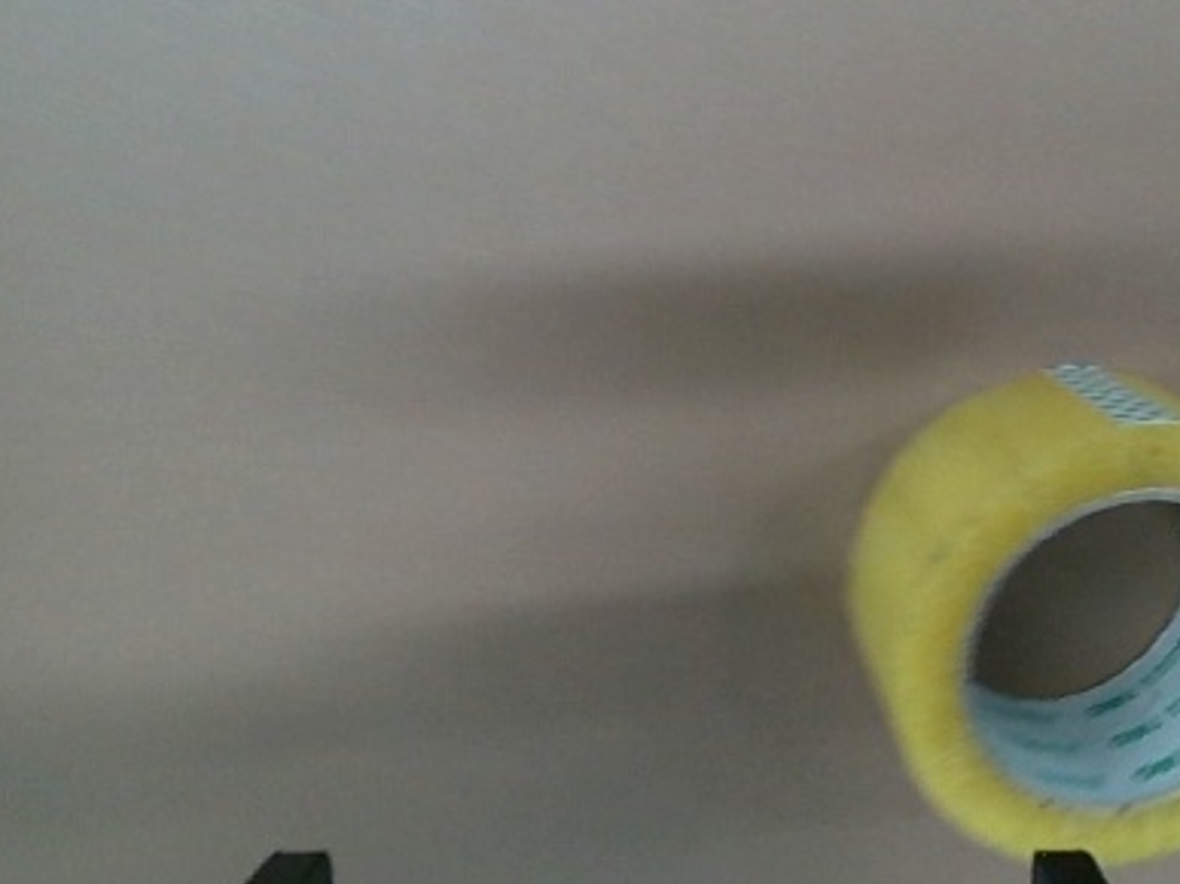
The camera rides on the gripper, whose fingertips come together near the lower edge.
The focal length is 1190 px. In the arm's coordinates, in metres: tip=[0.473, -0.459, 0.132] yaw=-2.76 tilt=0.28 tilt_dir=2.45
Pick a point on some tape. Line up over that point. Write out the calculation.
Tape: at (1132, 766)
Spot straight below the gripper: (641, 508)
Error right in the image ≈ 0.112 m
Error up in the image ≈ -0.058 m
Image right, in the arm's axes = (cos(yaw), sin(yaw)) = (cos(-2.76), sin(-2.76)) = (-0.928, -0.372)
Image up, in the arm's axes = (-sin(yaw), cos(yaw)) = (0.372, -0.928)
Move = error right · image right + error up · image up = 0.112 · (-0.928, -0.372) + (-0.058) · (0.372, -0.928) = (-0.126, 0.012) m
New position = tip + move = (0.473, -0.459) + (-0.126, 0.012) = (0.347, -0.447) m
Distance to move = √((-0.126)² + 0.012²) = 0.127 m
Already lined up (within 0.02 m)? 0.127 ≥ 0.02, so no
